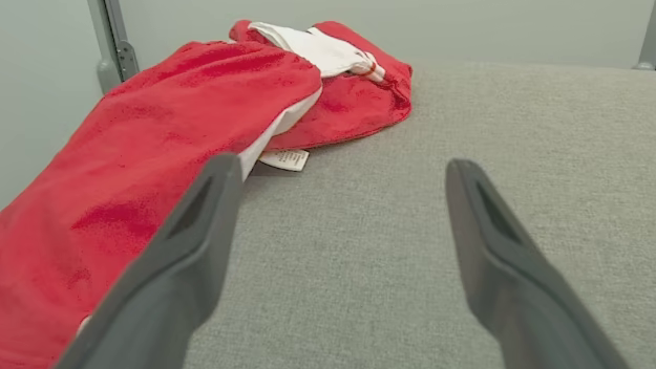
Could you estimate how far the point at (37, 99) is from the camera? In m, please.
0.764m
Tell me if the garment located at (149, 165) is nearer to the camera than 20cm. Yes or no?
no
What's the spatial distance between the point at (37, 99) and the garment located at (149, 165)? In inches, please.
22.3in
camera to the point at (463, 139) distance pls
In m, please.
0.394m
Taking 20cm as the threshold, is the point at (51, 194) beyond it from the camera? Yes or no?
yes
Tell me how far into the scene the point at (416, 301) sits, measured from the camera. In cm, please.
27.6cm
